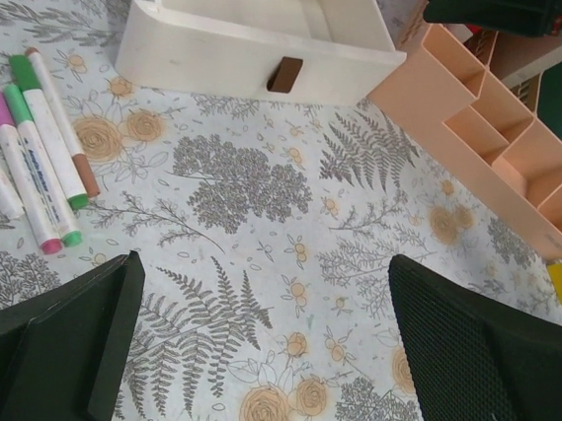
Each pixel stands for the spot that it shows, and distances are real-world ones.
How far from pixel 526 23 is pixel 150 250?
11.93 inches

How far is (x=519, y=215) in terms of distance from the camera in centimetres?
51.8

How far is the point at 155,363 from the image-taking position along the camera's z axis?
27.9 cm

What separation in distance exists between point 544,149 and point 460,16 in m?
0.281

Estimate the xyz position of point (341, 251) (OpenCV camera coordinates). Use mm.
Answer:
(55, 38, 391)

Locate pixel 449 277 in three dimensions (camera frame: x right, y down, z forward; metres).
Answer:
(0.177, 0.071, 0.451)

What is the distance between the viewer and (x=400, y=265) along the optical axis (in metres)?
0.136

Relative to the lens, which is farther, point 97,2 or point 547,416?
point 97,2

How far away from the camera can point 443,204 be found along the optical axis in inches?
19.37

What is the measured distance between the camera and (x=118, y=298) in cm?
12.3

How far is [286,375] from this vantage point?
0.321m

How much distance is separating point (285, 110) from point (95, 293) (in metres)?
0.342

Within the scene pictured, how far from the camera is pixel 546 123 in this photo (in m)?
0.541

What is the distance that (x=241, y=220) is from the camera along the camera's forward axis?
35.2cm

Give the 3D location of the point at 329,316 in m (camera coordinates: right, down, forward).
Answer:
(0.040, 0.090, 0.359)

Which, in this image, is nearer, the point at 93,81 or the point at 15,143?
the point at 15,143

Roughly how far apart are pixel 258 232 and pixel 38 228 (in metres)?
0.163

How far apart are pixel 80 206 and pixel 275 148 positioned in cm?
18.2

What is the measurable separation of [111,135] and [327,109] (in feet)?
0.750

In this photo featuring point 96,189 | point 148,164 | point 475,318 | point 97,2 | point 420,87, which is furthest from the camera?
point 420,87

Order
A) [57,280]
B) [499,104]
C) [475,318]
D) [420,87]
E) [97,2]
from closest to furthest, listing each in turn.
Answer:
1. [475,318]
2. [57,280]
3. [97,2]
4. [420,87]
5. [499,104]

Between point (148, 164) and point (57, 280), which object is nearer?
point (57, 280)

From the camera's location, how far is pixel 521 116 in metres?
0.489
